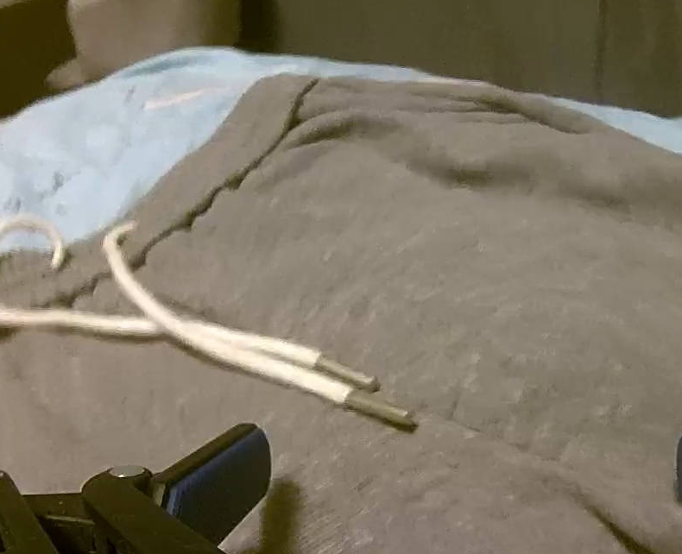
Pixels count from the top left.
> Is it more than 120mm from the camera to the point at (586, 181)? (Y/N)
Y
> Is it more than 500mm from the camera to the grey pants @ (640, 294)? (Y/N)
N
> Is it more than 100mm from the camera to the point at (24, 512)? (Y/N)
N
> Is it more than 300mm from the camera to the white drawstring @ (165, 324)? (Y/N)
N
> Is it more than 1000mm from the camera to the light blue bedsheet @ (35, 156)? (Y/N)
N
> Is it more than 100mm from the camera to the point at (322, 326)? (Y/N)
Y
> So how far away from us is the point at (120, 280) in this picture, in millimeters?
Roughly 251mm
